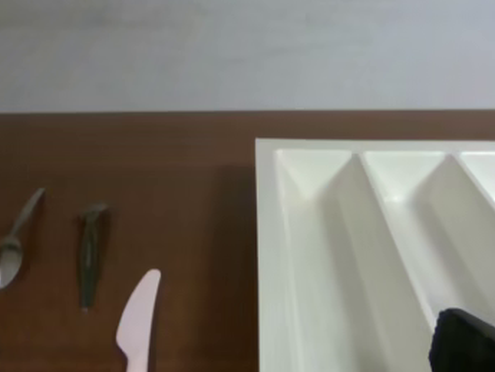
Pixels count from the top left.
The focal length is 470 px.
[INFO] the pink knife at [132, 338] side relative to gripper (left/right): left
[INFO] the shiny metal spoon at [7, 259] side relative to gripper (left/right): left
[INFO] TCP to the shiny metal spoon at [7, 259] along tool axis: 22.2cm
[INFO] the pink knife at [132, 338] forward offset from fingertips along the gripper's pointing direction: 15.2cm
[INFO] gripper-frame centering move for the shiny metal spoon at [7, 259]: 16.1cm to the left and 14.7cm down
